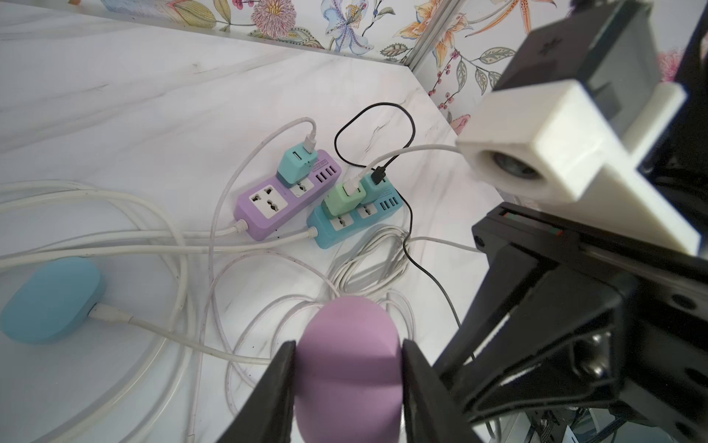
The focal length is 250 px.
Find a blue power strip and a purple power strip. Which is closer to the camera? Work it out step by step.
Blue power strip: at (337, 228), depth ≈ 32.3 cm
Purple power strip: at (266, 205), depth ≈ 29.2 cm
Comparison: 29.2 < 32.3
Closer to the camera: purple power strip
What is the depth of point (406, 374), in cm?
8.5
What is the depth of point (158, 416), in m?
0.194
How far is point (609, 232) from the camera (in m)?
0.106
